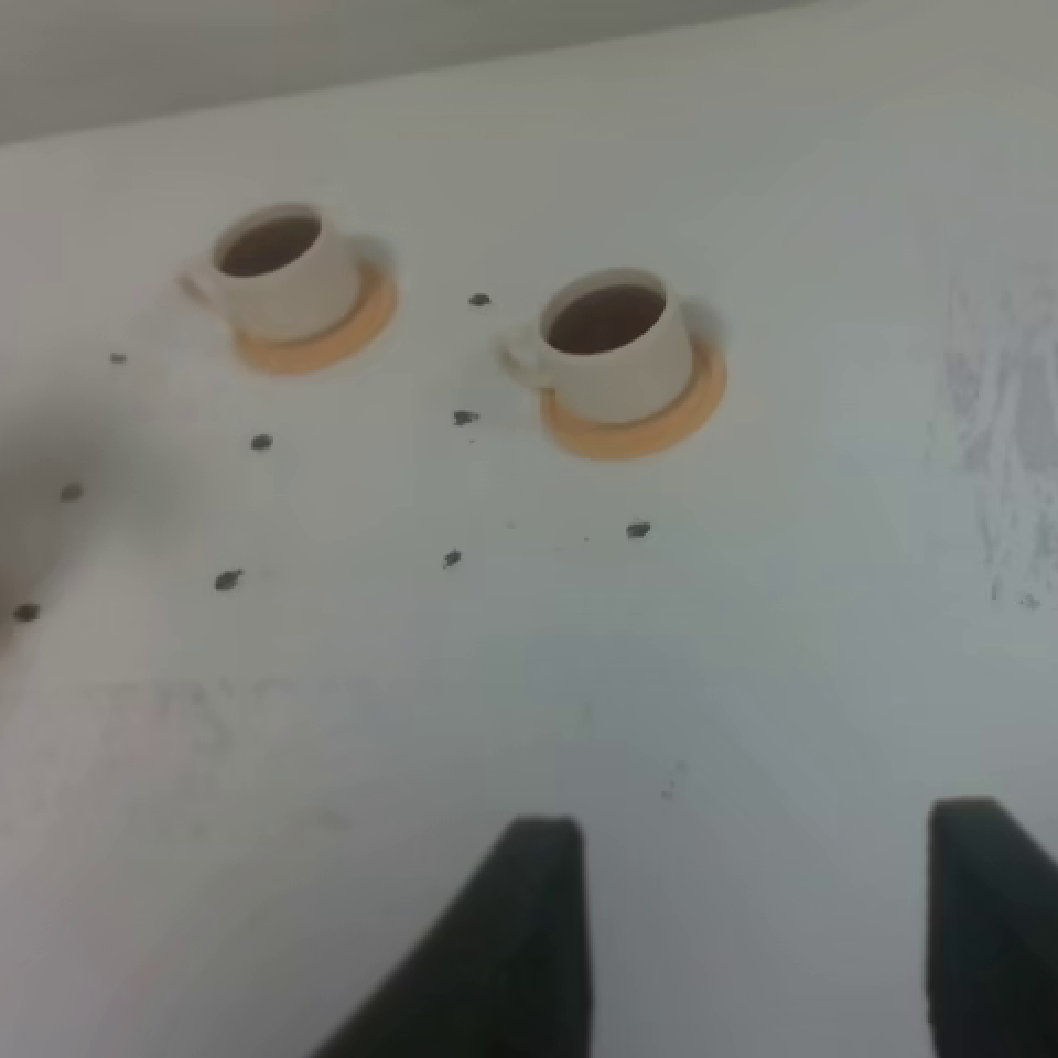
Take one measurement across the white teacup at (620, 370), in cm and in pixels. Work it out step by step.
Real size ≈ 6.0 cm
Endpoints: (559, 291), (653, 413)
Size in the image = √((653 - 559)² + (413 - 291)²) = 154 px
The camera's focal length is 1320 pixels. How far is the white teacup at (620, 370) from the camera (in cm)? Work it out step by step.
Distance from the camera = focal length · real size / size in the image = 1320 · 6.0 / 154 = 51.4 cm
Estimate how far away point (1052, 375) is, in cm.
48.4
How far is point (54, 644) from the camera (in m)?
0.503
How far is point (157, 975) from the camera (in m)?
0.403
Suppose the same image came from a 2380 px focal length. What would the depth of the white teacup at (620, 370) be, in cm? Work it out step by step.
Distance from the camera = focal length · real size / size in the image = 2380 · 6.0 / 154 = 92.7 cm
